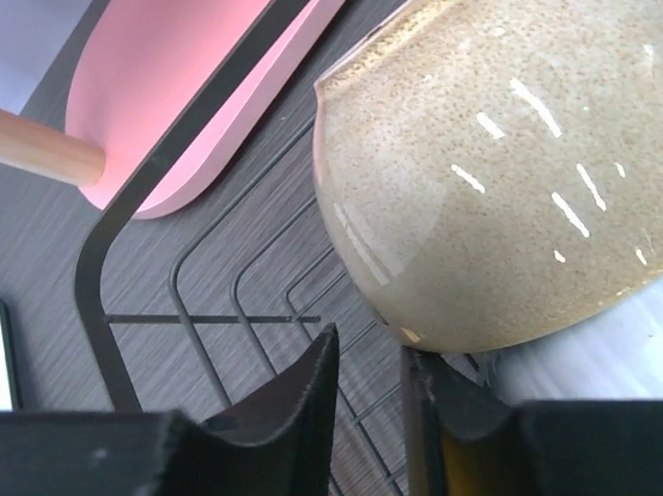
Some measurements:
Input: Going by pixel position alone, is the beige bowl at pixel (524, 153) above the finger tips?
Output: yes
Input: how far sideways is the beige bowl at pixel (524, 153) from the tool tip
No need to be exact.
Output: right 0.03 m
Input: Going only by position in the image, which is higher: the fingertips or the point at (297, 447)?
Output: the fingertips
